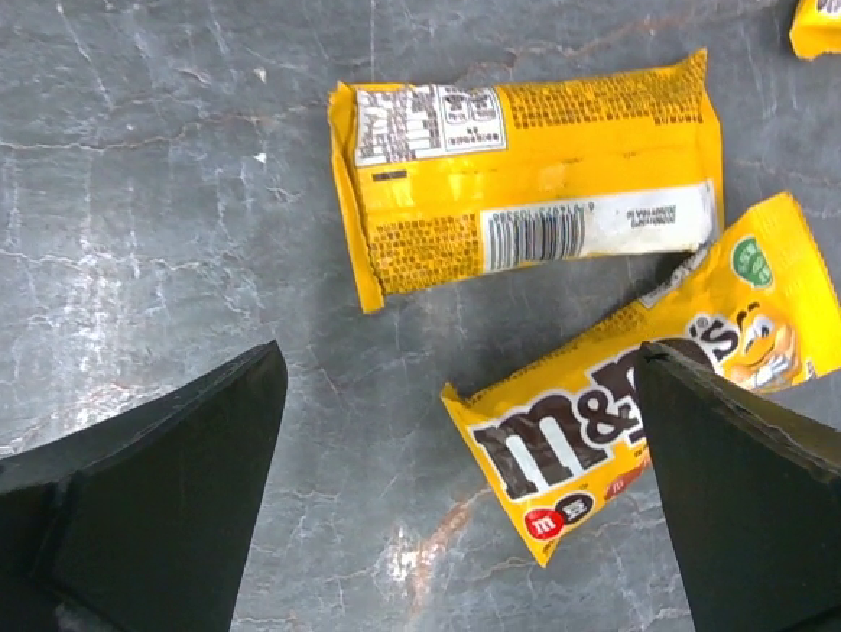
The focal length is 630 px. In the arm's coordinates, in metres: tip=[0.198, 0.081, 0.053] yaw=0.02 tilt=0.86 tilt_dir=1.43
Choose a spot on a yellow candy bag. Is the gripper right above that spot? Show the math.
Yellow candy bag: pixel (742, 310)
Where the gripper would land: (433, 334)
Error right in the image ≈ 0.087 m
Error up in the image ≈ 0.008 m
Image right, in the arm's axes = (cos(yaw), sin(yaw)) = (cos(0.02), sin(0.02)) = (1.000, 0.020)
Image up, in the arm's axes = (-sin(yaw), cos(yaw)) = (-0.020, 1.000)
Move = error right × image right + error up × image up = 0.087 × (1.000, 0.020) + 0.008 × (-0.020, 1.000) = (0.087, 0.010) m
Target = tip + move = (0.198, 0.081) + (0.087, 0.010) = (0.285, 0.091) m
Length of the move = √(0.087² + 0.010²) = 0.088 m
Lined up (within 0.02 m)? 0.088 ≥ 0.02, so no
